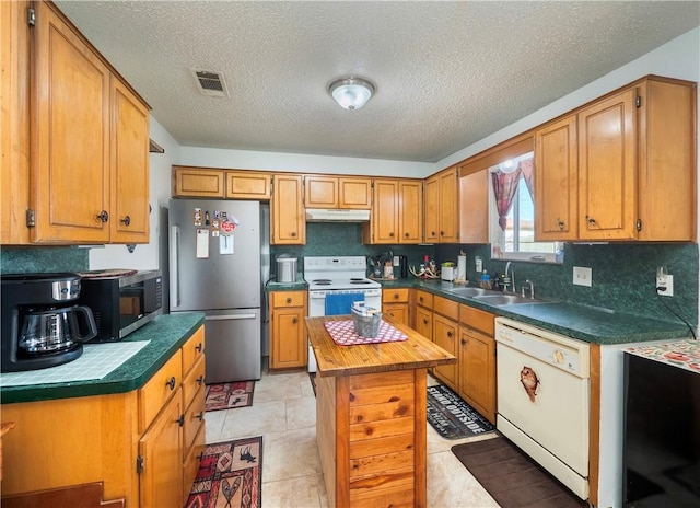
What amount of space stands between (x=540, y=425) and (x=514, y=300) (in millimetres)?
1033

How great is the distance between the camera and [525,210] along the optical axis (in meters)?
2.77

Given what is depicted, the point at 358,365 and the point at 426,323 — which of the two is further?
the point at 426,323

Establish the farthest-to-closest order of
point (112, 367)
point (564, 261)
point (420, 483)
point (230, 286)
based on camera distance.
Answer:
point (230, 286) → point (564, 261) → point (420, 483) → point (112, 367)

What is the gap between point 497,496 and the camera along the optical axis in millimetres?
1598

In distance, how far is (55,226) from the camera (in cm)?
102

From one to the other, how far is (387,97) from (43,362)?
2396 mm

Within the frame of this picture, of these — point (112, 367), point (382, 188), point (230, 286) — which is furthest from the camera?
point (382, 188)

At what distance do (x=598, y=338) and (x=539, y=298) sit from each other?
1113 mm

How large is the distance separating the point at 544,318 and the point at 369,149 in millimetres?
2534

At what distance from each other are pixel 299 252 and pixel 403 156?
71.2 inches

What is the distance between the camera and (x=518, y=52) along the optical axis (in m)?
1.71

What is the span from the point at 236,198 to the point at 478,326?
2737mm

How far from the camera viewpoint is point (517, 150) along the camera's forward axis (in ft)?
7.85

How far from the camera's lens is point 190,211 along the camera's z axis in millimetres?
2840

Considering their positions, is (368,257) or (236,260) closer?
(236,260)

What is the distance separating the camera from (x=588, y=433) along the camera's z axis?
1.49 m

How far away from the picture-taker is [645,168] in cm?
149

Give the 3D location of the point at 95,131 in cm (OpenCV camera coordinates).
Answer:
(-105, -51, 123)

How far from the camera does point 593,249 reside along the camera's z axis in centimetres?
206

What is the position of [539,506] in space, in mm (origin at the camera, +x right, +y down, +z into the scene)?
(986, 1311, 1537)

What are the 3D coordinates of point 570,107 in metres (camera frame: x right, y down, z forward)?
(1.63, -1.08, 2.19)

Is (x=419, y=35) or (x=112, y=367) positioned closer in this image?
(x=112, y=367)
